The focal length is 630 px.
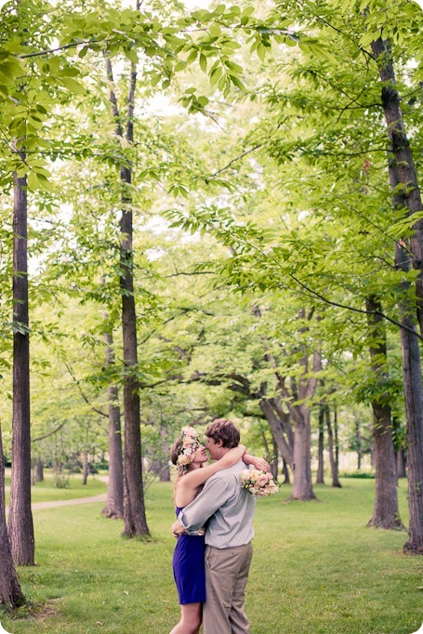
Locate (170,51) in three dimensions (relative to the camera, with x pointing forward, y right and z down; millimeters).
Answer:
(4914, -319, -2073)

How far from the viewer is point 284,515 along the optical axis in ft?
66.5

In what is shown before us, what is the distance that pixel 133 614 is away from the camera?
7.26 metres

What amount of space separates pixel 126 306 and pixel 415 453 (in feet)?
21.5

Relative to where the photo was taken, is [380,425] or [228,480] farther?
[380,425]

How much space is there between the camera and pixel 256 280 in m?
7.69

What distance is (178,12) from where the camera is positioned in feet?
42.7

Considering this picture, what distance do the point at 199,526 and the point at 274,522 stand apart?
1454 centimetres

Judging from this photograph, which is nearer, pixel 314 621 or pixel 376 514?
pixel 314 621

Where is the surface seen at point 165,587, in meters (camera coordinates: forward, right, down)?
(8.89, -0.64, 3.82)

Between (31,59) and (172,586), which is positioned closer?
(31,59)

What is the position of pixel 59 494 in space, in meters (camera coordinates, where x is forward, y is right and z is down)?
(31.95, -7.74, 8.99)

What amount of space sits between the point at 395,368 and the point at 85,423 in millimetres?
21085

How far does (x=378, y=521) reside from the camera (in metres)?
15.2

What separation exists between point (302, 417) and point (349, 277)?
54.9 feet

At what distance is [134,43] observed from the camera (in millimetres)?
4656

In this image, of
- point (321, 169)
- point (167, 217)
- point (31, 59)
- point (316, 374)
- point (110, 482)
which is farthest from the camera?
point (110, 482)

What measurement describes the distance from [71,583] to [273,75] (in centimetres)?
1002

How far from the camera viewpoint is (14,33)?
6.77 metres

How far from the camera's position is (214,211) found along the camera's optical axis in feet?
25.4

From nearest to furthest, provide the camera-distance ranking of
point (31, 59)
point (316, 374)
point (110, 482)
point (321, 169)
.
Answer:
point (31, 59) → point (321, 169) → point (316, 374) → point (110, 482)

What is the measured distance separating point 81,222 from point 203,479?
8.06 m

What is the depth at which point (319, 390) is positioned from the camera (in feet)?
59.1
